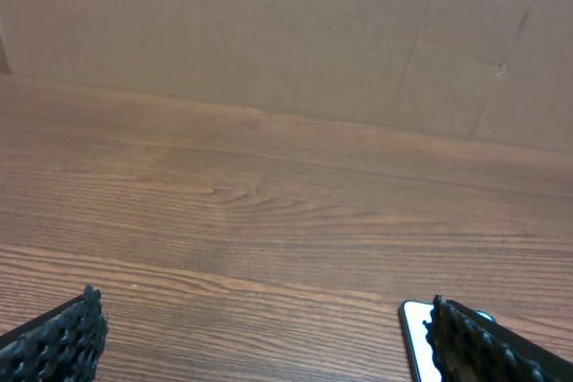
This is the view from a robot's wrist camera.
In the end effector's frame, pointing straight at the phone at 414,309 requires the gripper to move down.
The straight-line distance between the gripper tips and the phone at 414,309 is 22 cm.
